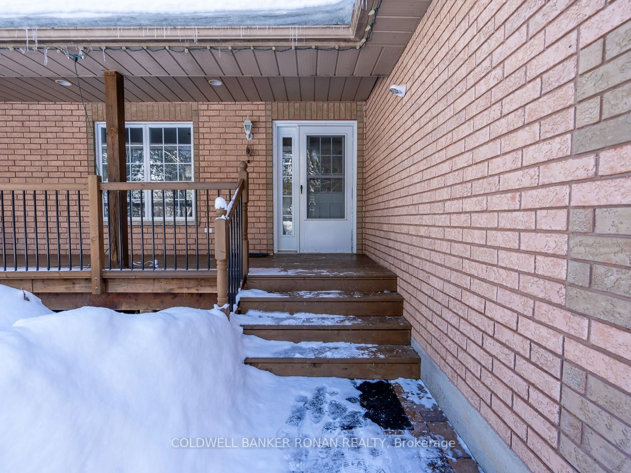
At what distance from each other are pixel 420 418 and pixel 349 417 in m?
0.46

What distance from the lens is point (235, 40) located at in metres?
3.00

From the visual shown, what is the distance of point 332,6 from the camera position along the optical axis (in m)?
2.72

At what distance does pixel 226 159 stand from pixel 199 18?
233cm

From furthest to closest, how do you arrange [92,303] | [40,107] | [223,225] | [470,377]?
[40,107]
[92,303]
[223,225]
[470,377]

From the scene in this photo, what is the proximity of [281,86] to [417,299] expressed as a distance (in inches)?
127

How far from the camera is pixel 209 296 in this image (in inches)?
133

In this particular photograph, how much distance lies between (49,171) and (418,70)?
5463mm

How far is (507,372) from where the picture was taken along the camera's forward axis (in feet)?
4.85

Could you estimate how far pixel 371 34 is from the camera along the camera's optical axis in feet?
9.15

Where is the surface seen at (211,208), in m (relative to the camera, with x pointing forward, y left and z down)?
(5.01, 1.60, -0.43)

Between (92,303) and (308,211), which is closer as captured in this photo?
(92,303)

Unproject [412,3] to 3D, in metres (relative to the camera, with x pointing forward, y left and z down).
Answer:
(2.39, -0.71, -1.71)

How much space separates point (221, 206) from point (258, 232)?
2.42 metres

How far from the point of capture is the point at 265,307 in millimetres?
3026

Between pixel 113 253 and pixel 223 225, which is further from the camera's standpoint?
pixel 113 253

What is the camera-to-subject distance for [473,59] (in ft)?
5.87

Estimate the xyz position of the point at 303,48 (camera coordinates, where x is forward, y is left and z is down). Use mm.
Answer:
(3104, 113, -1793)

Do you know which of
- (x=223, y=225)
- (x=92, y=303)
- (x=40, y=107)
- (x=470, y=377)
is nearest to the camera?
(x=470, y=377)

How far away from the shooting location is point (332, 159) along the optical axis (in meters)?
5.12

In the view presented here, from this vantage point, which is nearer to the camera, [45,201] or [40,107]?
[45,201]

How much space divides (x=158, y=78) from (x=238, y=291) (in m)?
2.85

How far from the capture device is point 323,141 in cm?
512
